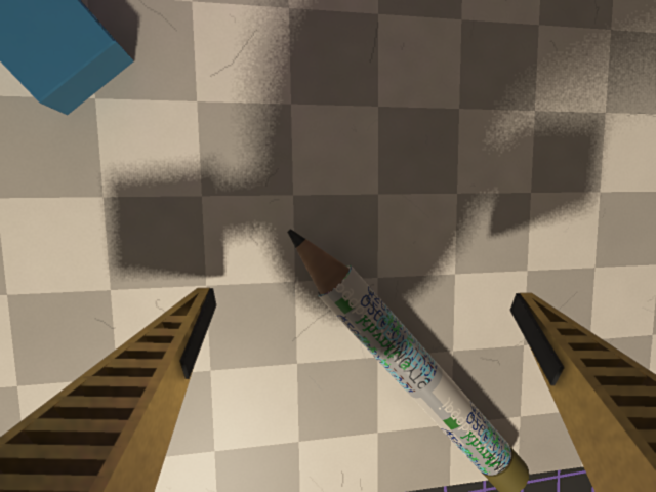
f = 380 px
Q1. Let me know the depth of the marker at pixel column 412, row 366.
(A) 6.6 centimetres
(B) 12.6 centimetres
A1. B

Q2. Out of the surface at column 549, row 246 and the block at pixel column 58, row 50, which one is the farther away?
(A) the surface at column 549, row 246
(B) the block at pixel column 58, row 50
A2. A

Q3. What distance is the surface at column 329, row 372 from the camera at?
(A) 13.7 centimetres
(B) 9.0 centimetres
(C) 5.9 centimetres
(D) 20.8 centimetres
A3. A

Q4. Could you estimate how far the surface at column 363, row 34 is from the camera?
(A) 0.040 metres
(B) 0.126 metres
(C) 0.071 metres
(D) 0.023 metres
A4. B

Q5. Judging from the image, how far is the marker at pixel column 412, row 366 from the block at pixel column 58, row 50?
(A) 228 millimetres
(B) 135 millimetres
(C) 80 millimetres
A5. B

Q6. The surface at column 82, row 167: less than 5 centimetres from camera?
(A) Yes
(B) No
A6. B

